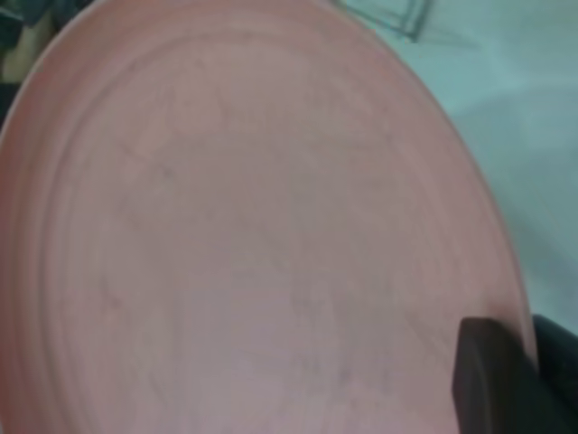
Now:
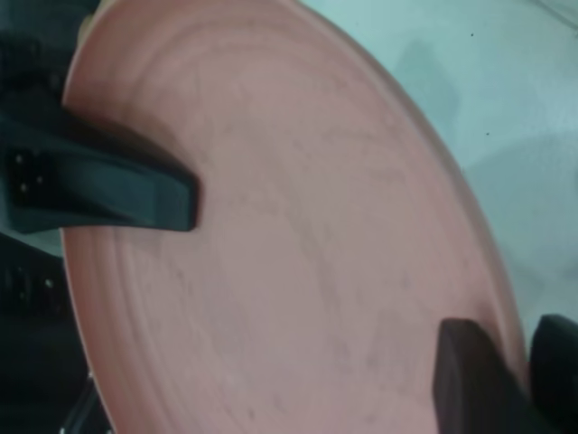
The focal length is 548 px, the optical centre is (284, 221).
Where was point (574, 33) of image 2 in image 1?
[398, 37]
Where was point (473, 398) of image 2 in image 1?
on the gripper
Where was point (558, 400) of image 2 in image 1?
on the gripper
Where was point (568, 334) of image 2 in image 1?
on the gripper
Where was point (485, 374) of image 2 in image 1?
on the gripper
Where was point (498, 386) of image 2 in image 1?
on the gripper
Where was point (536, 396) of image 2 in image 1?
on the gripper
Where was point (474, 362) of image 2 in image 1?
on the gripper
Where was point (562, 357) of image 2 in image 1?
on the gripper
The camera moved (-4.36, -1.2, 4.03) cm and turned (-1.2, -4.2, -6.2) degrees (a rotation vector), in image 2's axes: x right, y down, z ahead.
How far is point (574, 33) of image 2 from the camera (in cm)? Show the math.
Match in image 1: (398, 37)
Lens distortion: small
Without the rotation = (398, 37) rotated by (1.2, 4.2, 6.2) degrees = (462, 36)
Shift in x = 462 - 574 = -112 px
Pixels from centre = 462 - 284 = 178 px
Depth = (focal length * move right - pixels from centre * move ahead) / shift = (548 * (-4.36) - 178 * 4.03) / (-112) = (-2389.28 - 717.34) / (-112) = -3106.62 / (-112) = 27.7 cm
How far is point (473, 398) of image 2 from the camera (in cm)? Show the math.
Match in image 1: it moves with the camera, so can't triangulate
Depth by eye ~ 9.2 cm
